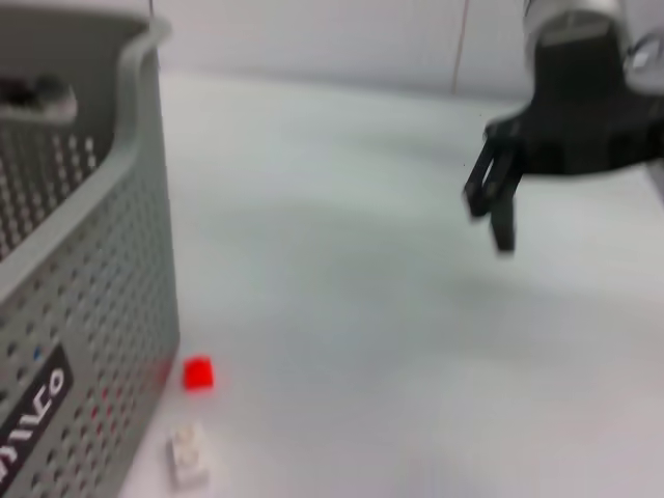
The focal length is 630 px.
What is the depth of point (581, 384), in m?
0.379
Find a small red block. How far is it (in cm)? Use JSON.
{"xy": [199, 372], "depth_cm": 36.3}
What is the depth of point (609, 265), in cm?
48.9
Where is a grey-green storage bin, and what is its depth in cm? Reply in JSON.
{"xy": [90, 336], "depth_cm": 25.1}
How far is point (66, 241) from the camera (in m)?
0.223
